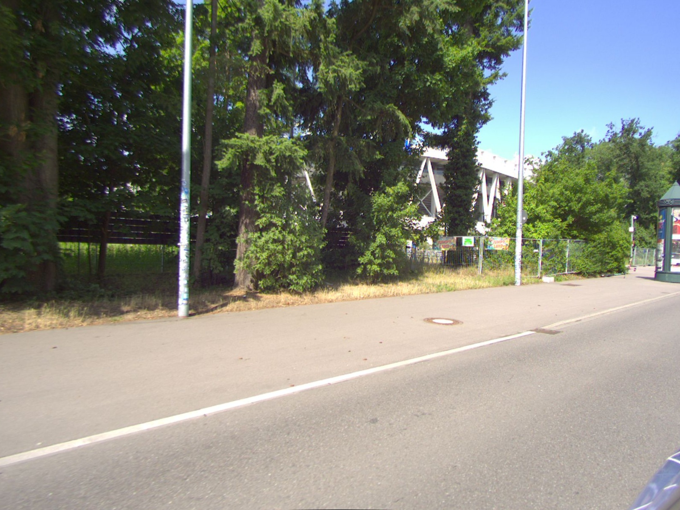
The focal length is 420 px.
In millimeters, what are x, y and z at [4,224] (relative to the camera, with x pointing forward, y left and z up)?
(7341, 5804, 512)

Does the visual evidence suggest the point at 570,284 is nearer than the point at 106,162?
No

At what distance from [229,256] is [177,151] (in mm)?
3258

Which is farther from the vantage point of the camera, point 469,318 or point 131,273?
point 131,273

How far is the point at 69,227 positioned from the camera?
11.9 meters

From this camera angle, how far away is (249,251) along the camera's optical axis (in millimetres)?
11003

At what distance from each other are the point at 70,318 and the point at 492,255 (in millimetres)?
20003

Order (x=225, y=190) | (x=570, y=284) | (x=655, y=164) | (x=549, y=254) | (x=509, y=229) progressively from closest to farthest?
(x=225, y=190) → (x=570, y=284) → (x=549, y=254) → (x=509, y=229) → (x=655, y=164)

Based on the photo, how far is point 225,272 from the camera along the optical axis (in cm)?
1320

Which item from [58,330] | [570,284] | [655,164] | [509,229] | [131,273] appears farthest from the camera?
[655,164]

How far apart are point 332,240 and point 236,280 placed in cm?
699

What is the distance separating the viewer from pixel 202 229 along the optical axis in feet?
41.1

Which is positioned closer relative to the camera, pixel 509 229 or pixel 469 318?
pixel 469 318

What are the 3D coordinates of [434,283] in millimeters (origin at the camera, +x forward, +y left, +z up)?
(15768, -3562, -1018)

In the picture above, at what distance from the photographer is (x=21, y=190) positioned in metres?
8.31

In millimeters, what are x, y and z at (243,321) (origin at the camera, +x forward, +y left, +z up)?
(8535, 1934, -1281)

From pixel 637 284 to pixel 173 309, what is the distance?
67.6 ft

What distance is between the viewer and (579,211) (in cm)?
2460

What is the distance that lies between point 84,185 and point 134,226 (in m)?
2.51

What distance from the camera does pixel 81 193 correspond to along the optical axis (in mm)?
11195

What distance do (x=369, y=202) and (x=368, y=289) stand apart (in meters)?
3.70

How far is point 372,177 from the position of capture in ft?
62.3

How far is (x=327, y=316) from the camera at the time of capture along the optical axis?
30.2 feet
